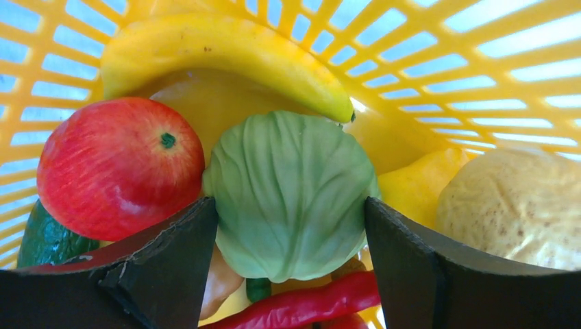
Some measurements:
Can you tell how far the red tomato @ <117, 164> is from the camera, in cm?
12.8 centimeters
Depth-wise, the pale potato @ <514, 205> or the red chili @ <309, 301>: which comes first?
the pale potato
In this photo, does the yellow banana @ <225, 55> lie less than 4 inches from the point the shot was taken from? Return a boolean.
false
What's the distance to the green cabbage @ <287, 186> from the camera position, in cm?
13.2 centimeters
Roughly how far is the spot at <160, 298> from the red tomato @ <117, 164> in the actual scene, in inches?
2.7 inches
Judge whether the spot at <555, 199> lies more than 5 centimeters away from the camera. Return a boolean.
true
